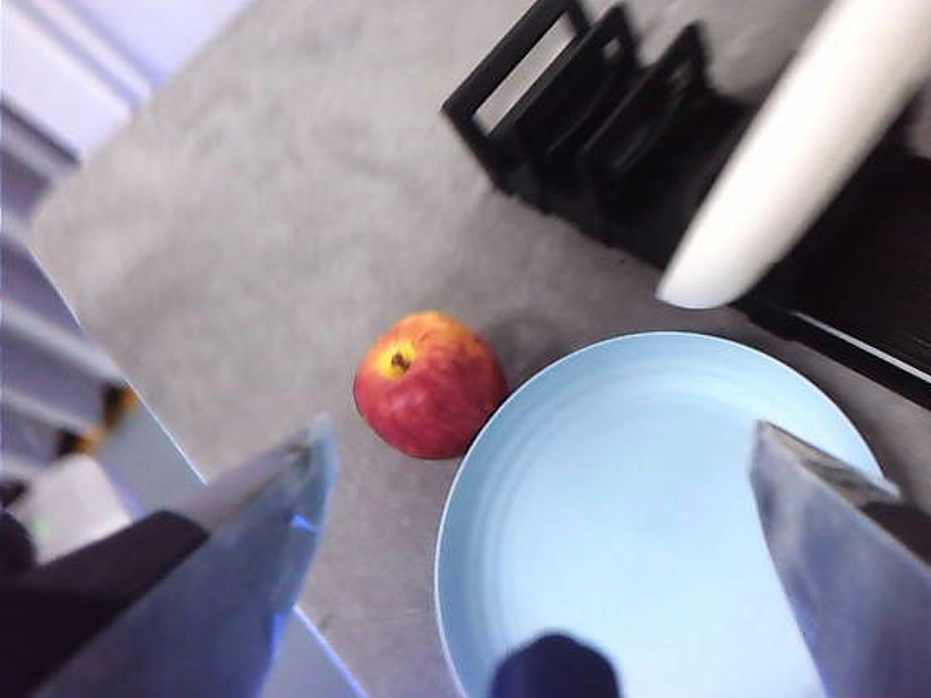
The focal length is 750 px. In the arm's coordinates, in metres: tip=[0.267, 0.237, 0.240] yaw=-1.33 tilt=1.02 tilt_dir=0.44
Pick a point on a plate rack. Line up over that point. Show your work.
Plate rack: pixel (614, 126)
Where the gripper would land: (707, 666)
Offset right in the picture: about -0.008 m
Offset up in the picture: about 0.242 m
Picture right, in the arm's axes = (cos(yaw), sin(yaw)) = (cos(-1.33), sin(-1.33)) = (0.238, -0.971)
Picture up, in the arm's axes = (-sin(yaw), cos(yaw)) = (0.971, 0.238)
Move = offset right * picture right + offset up * picture up = -0.008 * (0.238, -0.971) + 0.242 * (0.971, 0.238) = (0.233, 0.065) m
New position = tip + move = (0.267, 0.237) + (0.233, 0.065) = (0.500, 0.302) m
Distance to move = sqrt(0.233^2 + 0.065^2) = 0.242 m
Lined up to begin with (within 0.02 m)? 0.242 >= 0.02, so no
